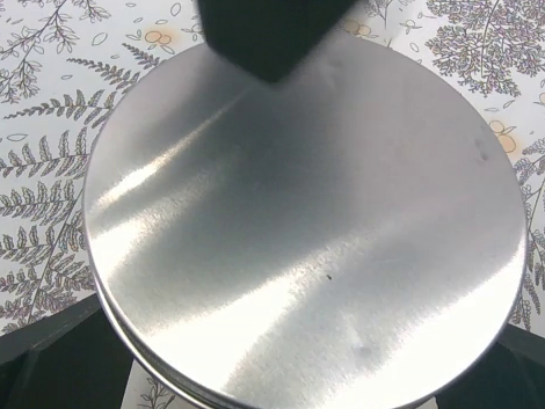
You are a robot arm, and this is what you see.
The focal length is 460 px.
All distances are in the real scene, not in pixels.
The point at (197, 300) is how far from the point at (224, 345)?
0.3 inches
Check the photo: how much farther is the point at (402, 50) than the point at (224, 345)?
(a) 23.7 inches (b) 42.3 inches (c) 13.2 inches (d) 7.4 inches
d
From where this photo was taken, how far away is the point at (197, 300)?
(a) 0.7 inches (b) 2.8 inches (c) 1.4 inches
b
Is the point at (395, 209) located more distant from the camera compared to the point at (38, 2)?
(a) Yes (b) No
b
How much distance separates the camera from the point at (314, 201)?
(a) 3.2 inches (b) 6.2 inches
a
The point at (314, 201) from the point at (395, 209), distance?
0.6 inches
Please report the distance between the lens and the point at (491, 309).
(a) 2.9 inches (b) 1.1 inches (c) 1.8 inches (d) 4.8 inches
a
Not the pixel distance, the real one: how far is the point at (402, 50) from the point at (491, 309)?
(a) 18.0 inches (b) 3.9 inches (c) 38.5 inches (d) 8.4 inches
d
